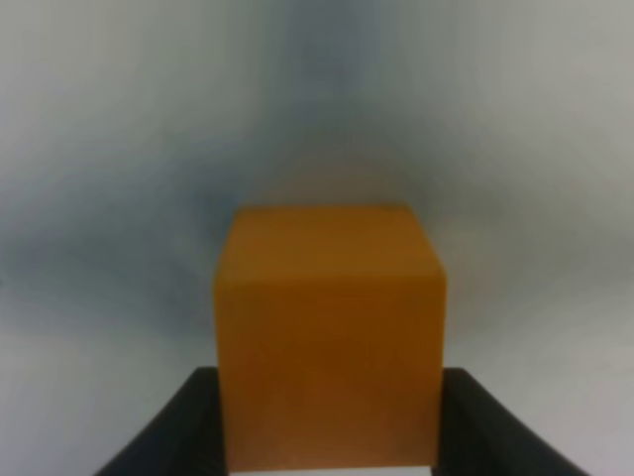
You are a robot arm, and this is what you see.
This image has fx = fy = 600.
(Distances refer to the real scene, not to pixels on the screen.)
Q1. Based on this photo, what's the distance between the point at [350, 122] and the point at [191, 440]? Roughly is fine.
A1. 8cm.

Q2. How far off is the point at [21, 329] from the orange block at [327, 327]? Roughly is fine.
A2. 9cm.

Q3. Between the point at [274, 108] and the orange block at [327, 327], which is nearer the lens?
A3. The orange block at [327, 327].

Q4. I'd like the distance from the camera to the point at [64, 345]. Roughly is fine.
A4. 15cm.

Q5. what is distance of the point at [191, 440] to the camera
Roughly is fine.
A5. 9cm.

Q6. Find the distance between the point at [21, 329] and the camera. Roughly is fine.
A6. 15cm.

